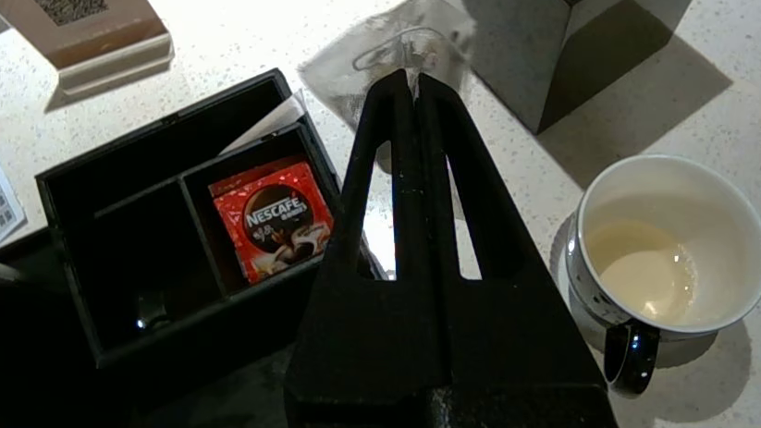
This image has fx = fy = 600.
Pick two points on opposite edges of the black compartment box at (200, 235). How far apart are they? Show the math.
True span: about 16.3 cm
Opposite edges: (151, 124), (255, 358)
Apparent span = sqrt((255 - 151)^2 + (358 - 124)^2) = 256 px
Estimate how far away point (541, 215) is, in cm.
40.9
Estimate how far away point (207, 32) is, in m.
0.515
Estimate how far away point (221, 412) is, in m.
0.372
